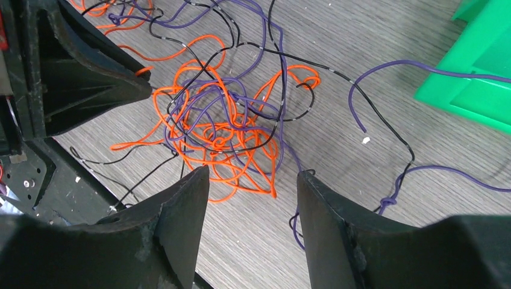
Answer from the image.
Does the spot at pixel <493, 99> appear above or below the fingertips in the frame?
Above.
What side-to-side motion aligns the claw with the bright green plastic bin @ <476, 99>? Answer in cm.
Right by 11.0 centimeters.
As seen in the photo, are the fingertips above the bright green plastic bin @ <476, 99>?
No.
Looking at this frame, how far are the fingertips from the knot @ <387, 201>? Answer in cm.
Roughly 10.2 centimeters.
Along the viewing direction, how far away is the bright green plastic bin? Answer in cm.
Roughly 12.6 centimeters.
